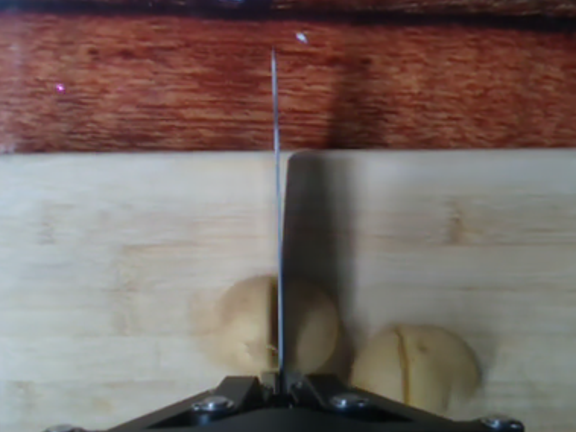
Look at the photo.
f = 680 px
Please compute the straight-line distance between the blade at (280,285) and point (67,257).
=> 9.2 centimeters
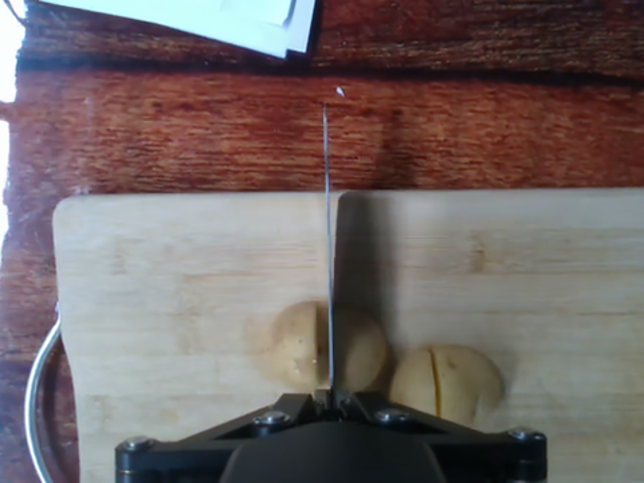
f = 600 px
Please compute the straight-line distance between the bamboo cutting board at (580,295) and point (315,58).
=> 17.1 centimeters
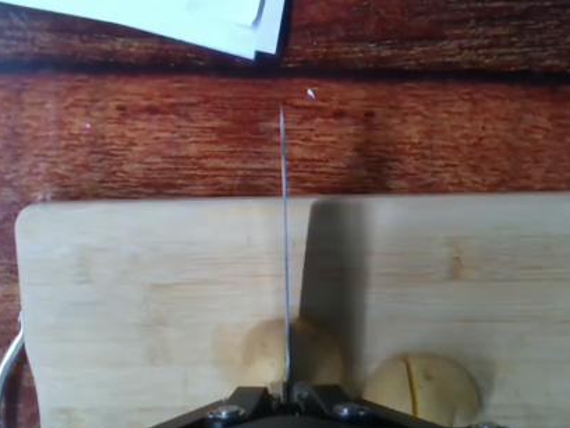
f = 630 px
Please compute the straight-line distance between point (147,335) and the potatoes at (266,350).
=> 6.5 centimeters
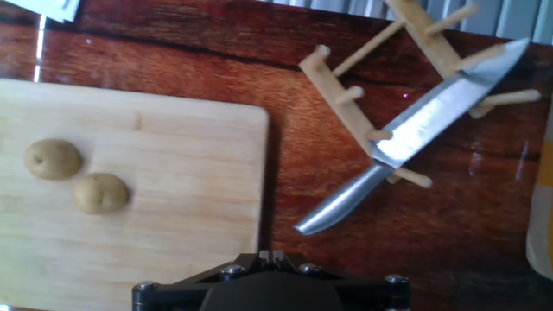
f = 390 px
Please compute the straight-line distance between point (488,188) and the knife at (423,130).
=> 10.7 centimeters
